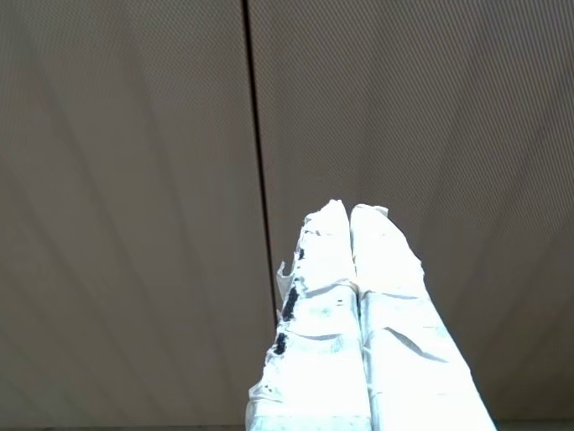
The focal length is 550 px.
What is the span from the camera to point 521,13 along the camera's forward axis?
22.8 centimetres

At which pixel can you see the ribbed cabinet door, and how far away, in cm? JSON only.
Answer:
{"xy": [101, 157], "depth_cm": 29.6}

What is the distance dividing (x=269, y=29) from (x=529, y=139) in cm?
14.6

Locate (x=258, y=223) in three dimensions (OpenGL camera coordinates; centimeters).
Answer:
(-1.8, -0.5, -33.9)

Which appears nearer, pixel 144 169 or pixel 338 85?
pixel 338 85

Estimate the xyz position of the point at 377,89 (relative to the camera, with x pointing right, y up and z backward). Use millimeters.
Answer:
(42, 58, -258)

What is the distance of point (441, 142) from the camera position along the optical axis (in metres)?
0.285

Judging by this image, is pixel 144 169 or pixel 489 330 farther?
pixel 489 330

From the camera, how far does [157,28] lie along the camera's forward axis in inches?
9.29

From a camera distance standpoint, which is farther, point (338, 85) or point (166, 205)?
point (166, 205)

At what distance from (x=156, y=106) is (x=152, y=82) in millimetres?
14

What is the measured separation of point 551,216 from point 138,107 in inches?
9.84

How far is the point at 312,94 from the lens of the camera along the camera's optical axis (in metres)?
0.260

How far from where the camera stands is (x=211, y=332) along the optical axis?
0.455 m

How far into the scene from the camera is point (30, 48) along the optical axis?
0.246m

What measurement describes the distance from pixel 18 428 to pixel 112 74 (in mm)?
653

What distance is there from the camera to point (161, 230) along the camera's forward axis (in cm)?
34.5

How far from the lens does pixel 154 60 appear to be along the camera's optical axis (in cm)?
24.8
